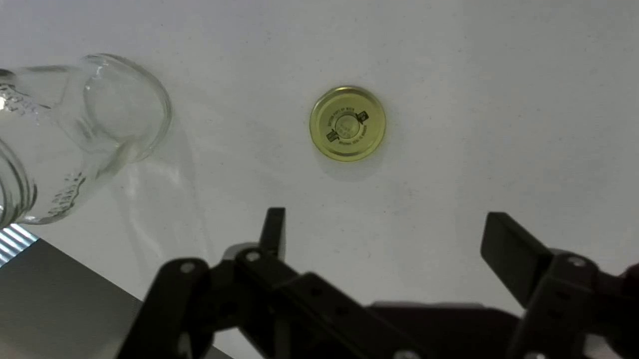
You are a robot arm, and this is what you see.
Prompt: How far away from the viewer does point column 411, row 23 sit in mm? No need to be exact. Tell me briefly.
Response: It's 286 millimeters away.

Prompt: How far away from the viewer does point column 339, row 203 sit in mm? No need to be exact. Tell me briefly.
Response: It's 354 millimeters away.

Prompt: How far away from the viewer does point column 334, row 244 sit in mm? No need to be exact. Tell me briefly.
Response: It's 373 millimeters away.

